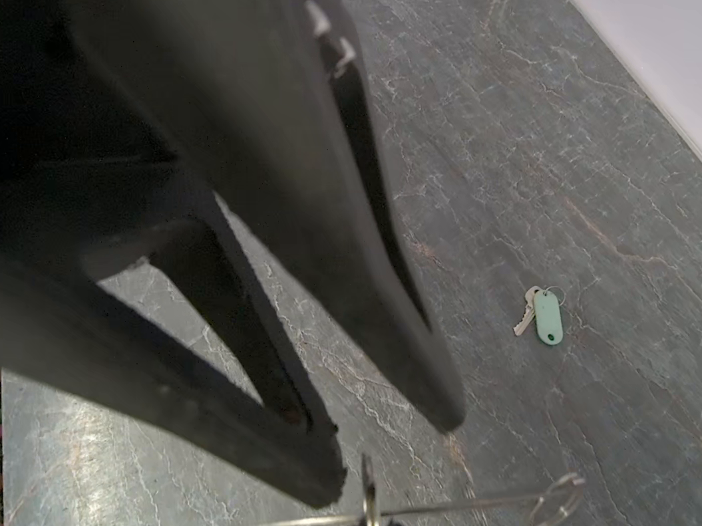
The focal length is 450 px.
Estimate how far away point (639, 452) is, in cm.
35.4
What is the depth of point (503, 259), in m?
0.419
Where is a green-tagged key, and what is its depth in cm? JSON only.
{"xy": [544, 300], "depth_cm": 40.2}
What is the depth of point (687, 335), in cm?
40.7
